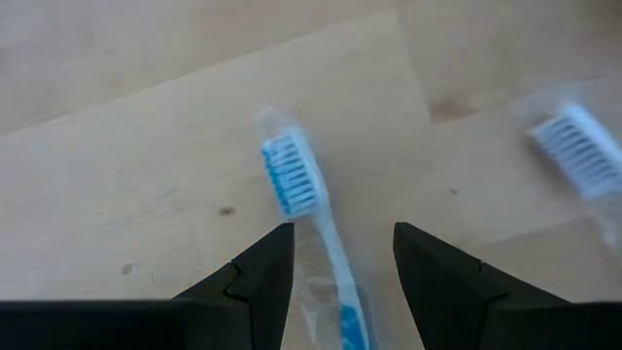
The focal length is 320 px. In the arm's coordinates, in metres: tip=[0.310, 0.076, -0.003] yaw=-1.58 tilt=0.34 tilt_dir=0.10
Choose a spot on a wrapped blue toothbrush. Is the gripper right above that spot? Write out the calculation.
Wrapped blue toothbrush: at (327, 226)
Where the gripper would land: (341, 229)
Offset right in the image ~ -0.005 m
Offset up in the image ~ 0.001 m
Image right, in the arm's axes = (cos(yaw), sin(yaw)) = (cos(-1.58), sin(-1.58)) = (-0.009, -1.000)
Image up, in the arm's axes = (-sin(yaw), cos(yaw)) = (1.000, -0.009)
Move = offset right * image right + offset up * image up = -0.005 * (-0.009, -1.000) + 0.001 * (1.000, -0.009) = (0.001, 0.005) m
New position = tip + move = (0.310, 0.076) + (0.001, 0.005) = (0.311, 0.081) m
Length of the move = sqrt(0.001**2 + 0.005**2) = 0.005 m
Lined up (within 0.02 m)? 0.005 < 0.02, so yes
